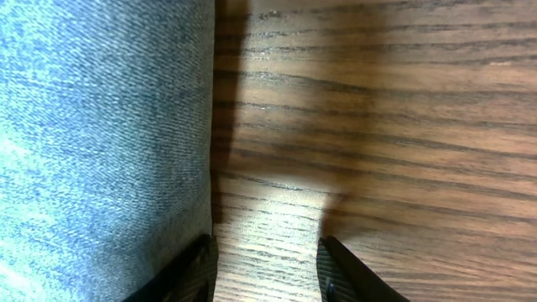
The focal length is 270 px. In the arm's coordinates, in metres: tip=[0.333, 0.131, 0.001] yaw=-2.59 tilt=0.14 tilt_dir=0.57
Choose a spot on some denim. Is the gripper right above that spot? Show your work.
Denim: at (106, 59)
Spot straight below the gripper: (269, 231)
Gap right in the picture ~ -0.037 m
Gap up in the picture ~ 0.064 m
Picture right, in the arm's axes = (cos(yaw), sin(yaw)) = (cos(-2.59), sin(-2.59)) = (-0.852, -0.524)
Picture up, in the arm's axes = (-sin(yaw), cos(yaw)) = (0.524, -0.852)
Move = gap right * picture right + gap up * picture up = -0.037 * (-0.852, -0.524) + 0.064 * (0.524, -0.852) = (0.065, -0.035) m
Goal = tip + move = (0.333, 0.131) + (0.065, -0.035) = (0.398, 0.096) m
Distance to move = sqrt(0.065**2 + (-0.035)**2) = 0.074 m
Lined up (within 0.02 m)? 0.074 >= 0.02, so no
